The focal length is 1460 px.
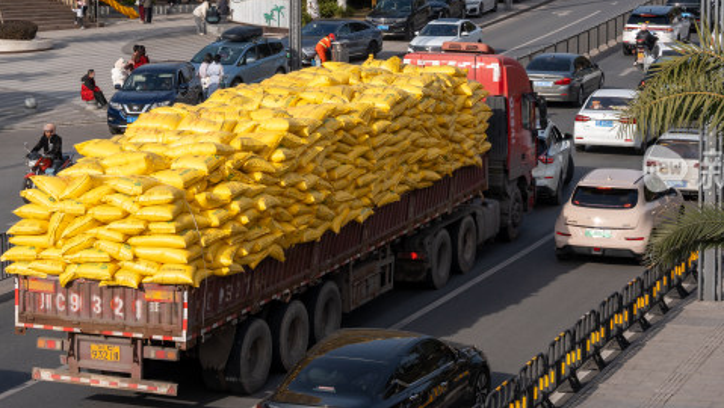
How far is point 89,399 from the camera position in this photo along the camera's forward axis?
1853 centimetres

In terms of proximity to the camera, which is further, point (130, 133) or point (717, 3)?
point (717, 3)

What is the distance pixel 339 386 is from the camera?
15524 millimetres

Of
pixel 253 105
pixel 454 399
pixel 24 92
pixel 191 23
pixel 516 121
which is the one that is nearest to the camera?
pixel 454 399

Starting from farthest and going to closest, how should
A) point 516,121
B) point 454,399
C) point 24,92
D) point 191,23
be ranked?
point 191,23, point 24,92, point 516,121, point 454,399

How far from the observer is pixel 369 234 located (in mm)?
21158

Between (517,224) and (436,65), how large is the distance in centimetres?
363

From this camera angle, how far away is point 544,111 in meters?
30.1

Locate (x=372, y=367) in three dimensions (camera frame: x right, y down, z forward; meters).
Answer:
(0.11, 1.76, 15.77)

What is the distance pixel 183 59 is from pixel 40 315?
3350cm

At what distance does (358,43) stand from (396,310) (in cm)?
2727

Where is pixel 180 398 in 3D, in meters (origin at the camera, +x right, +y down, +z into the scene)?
(-2.30, 2.46, 18.59)

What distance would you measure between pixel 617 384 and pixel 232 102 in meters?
7.00

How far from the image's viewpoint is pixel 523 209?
28.4 metres

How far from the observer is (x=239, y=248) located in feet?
57.4

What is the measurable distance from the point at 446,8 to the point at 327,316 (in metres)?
40.3

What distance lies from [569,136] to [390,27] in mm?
22096

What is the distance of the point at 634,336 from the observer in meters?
21.5

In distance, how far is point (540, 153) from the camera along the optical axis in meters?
30.8

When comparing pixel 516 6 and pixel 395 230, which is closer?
pixel 395 230

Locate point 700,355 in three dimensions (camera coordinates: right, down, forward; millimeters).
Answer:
(4770, 2139, 20601)

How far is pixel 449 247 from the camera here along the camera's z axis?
24.4 metres

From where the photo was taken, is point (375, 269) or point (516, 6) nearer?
point (375, 269)
